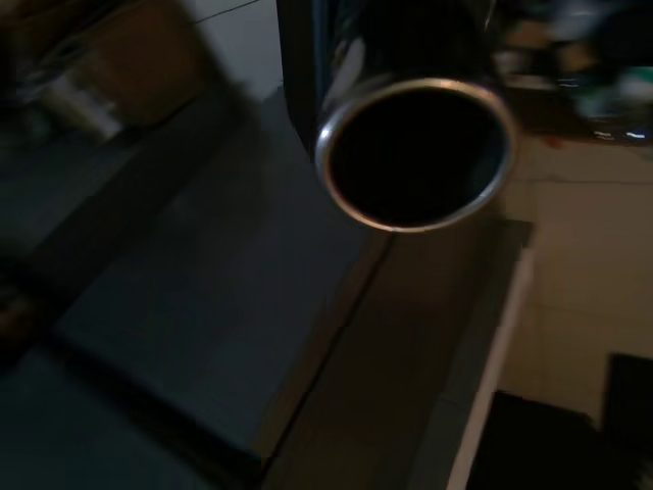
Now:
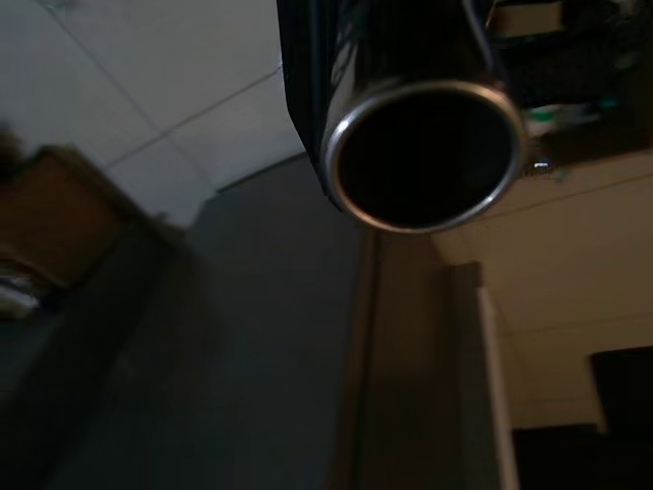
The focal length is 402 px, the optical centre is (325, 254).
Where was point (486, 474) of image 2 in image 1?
[458, 408]
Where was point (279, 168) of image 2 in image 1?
hidden
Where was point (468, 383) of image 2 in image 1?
[475, 330]
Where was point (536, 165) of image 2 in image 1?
[628, 135]
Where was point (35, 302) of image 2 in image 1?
[115, 132]
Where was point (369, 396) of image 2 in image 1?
[370, 297]
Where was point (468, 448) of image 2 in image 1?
[451, 383]
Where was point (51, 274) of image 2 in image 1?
[133, 110]
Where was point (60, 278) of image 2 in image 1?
[140, 116]
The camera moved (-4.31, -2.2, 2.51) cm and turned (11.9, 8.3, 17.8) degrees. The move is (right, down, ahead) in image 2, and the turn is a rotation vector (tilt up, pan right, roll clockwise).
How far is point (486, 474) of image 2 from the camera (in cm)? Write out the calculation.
Same point in image 1: (458, 408)
Lens distortion: small
Without the rotation = (458, 408) rotated by (-11.9, -8.3, -17.8) degrees = (461, 458)
Parallax in x = 461 - 486 = -25 px
Pixels from centre = 461 - 325 = 136 px
Depth = (focal length · move right - pixels from centre · move ahead) / parallax = (402 · (-4.31) - 136 · 2.51) / (-25) = (-1732.62 - 341.36) / (-25) = -2073.98 / (-25) = 83.0 cm
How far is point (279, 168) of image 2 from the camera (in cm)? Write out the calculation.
Same point in image 1: hidden, so can't triangulate
Depth by eye ≈ 96.6 cm
